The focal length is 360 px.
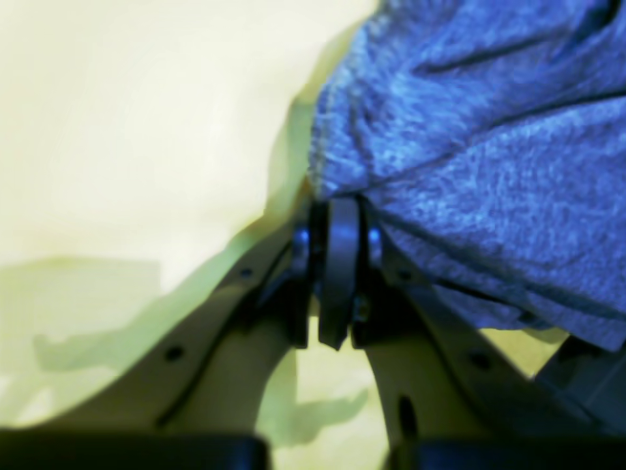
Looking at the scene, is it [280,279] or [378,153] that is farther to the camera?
[378,153]

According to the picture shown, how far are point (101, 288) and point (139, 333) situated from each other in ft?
0.071

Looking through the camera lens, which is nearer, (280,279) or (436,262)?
(280,279)

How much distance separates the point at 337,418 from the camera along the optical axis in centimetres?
17.6

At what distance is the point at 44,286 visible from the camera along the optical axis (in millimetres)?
121

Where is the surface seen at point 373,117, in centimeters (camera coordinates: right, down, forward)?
(2.1, -4.0, 12.1)

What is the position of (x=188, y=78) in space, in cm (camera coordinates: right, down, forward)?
(-4.3, -5.4, 12.5)

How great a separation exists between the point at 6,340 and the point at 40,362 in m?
0.013

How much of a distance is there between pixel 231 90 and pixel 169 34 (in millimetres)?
25

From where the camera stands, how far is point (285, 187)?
14.5 centimetres

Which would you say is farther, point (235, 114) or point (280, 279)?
point (235, 114)

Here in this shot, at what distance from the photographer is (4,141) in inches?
4.36

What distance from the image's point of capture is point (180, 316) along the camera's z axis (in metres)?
0.139

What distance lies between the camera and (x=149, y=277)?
133 mm

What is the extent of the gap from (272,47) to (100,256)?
0.318 ft

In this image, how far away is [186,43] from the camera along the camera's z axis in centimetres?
12.3

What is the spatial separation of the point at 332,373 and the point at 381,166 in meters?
0.104

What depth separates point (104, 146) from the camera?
0.120 metres

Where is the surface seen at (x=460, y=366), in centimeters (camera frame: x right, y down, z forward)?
(2.5, 2.2, 5.9)

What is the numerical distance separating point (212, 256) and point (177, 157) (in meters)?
0.038

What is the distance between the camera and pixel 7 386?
0.403 ft
